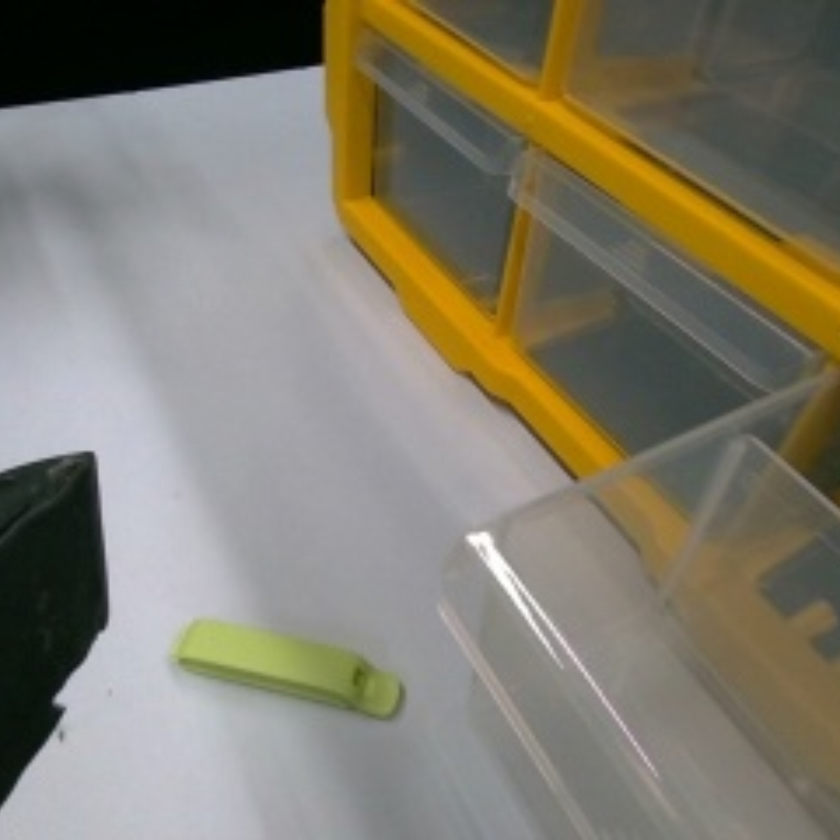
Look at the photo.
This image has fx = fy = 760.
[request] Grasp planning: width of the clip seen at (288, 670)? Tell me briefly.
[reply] The real-world width of the clip seen at (288, 670) is close to 1.5 centimeters.
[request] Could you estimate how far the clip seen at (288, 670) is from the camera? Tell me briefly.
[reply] The clip seen at (288, 670) has a depth from the camera of 21.7 centimeters.
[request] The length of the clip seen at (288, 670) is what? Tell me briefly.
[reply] Judging from the image, the clip seen at (288, 670) is about 6.8 centimeters long.
